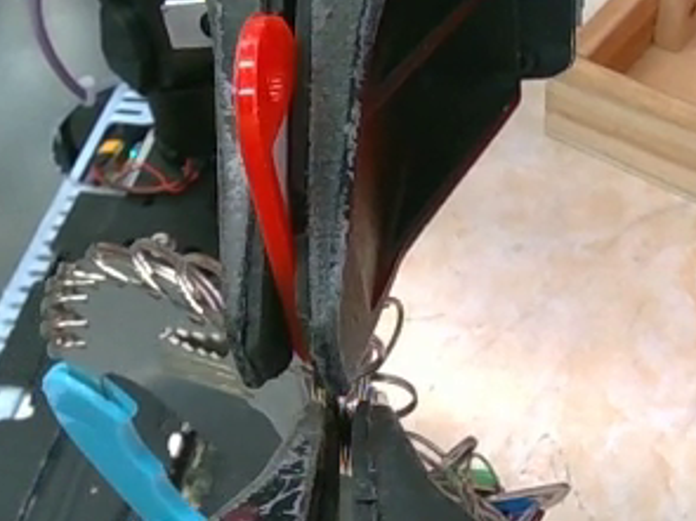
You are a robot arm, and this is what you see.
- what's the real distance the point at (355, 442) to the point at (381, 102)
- 1.8 inches
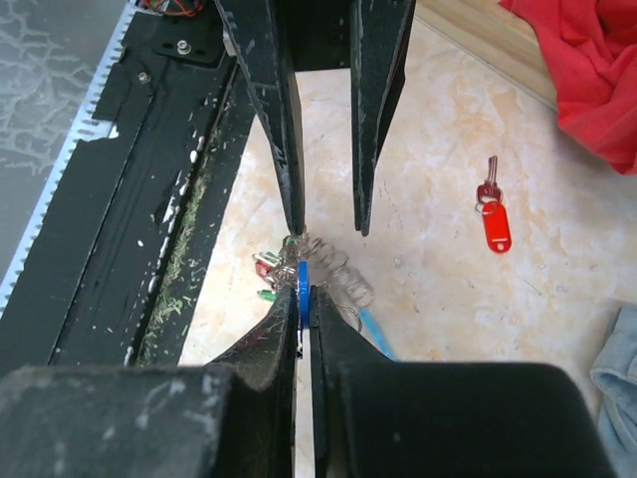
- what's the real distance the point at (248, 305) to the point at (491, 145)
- 10.9 inches
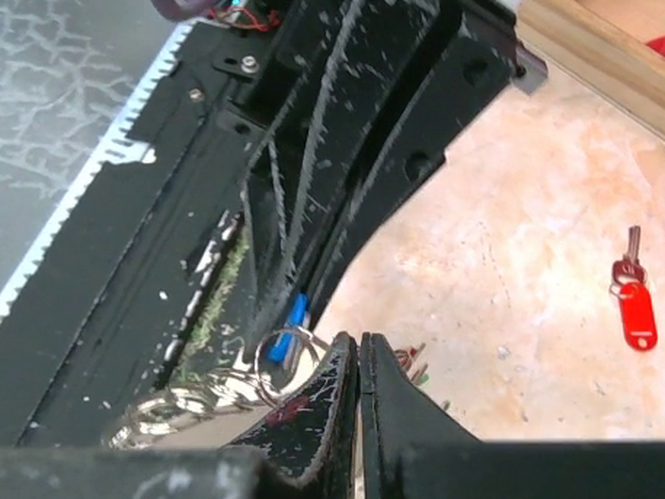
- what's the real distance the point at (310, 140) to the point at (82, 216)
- 12.0 inches
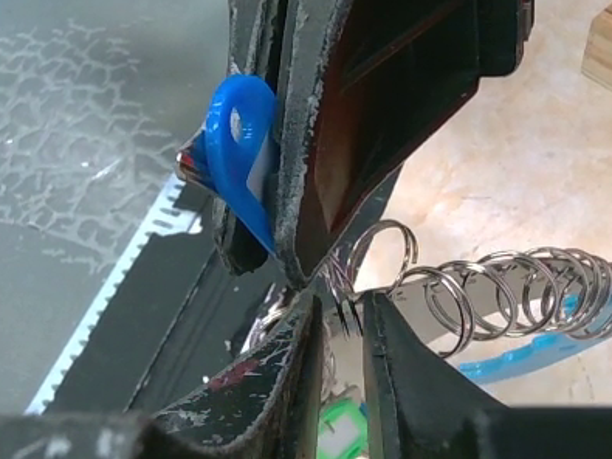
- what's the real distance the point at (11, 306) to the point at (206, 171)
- 16.2 inches
